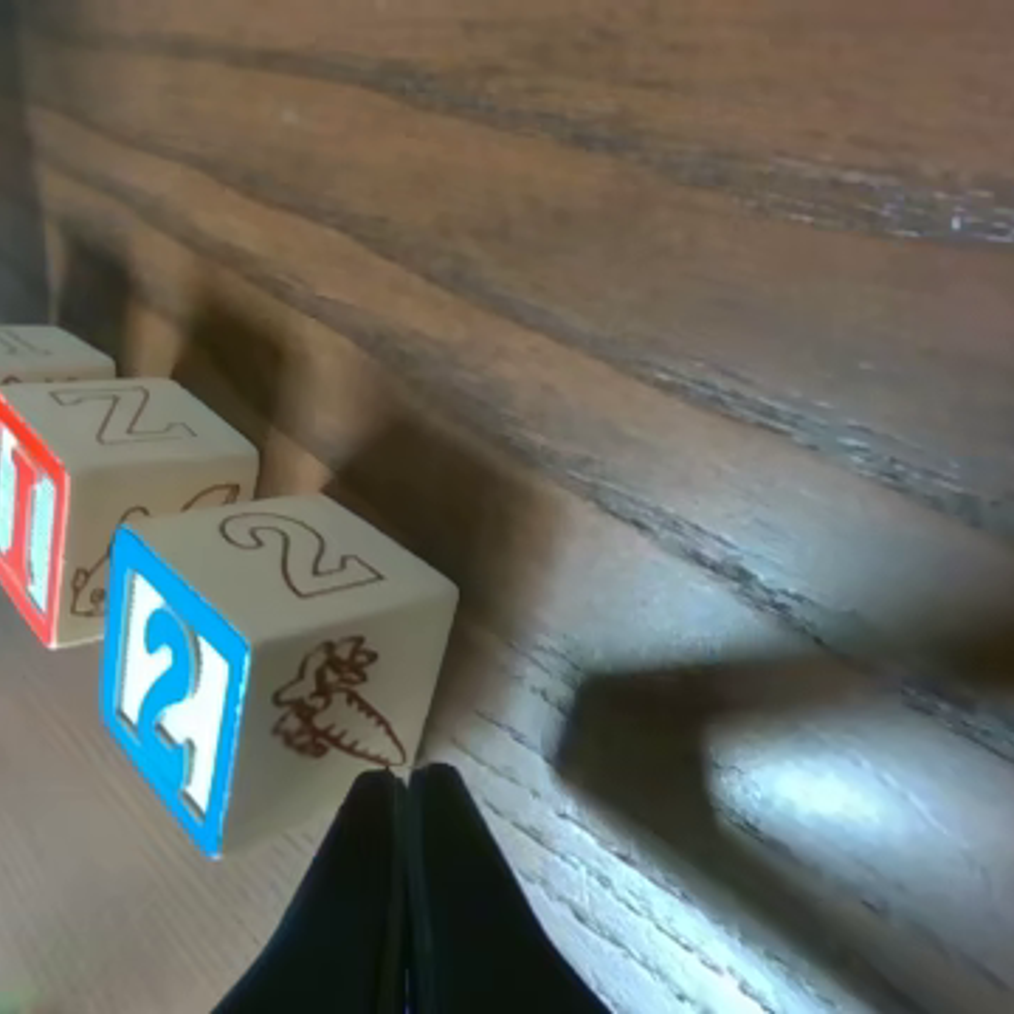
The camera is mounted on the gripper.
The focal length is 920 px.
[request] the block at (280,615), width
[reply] 44 mm
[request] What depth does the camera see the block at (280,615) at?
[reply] 96 mm
